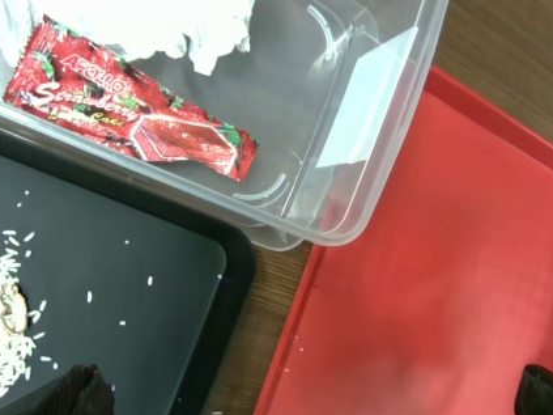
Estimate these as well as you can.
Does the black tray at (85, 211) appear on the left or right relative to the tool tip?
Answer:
left
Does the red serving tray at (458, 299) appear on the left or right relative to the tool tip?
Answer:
right
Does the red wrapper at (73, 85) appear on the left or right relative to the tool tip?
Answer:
left
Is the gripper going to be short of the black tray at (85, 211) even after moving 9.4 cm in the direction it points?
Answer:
yes
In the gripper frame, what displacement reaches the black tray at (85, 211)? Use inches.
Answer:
left 5.2 in, down 0.9 in, forward 6.2 in
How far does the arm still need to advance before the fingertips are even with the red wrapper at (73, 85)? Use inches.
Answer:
6.9 in
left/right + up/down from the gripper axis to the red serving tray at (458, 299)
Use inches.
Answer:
right 4.7 in, down 5.0 in
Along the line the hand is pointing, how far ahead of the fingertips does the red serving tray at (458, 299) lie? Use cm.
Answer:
22.2 cm
